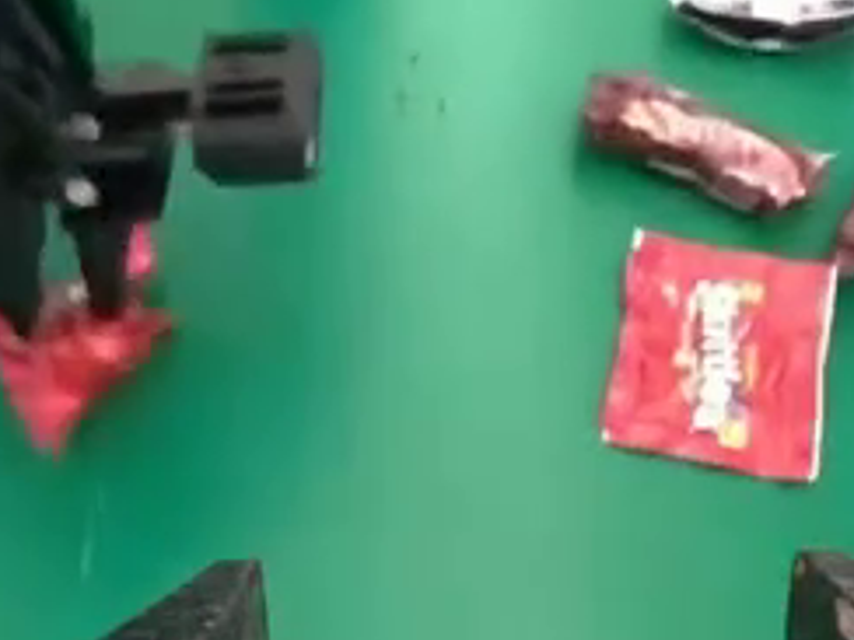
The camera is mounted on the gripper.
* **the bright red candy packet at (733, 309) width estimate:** 7.1 centimetres.
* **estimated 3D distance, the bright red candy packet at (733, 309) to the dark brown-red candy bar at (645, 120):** 8.1 centimetres.
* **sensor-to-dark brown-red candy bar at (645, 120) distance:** 42.7 centimetres.
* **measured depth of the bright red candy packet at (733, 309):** 40.3 centimetres.
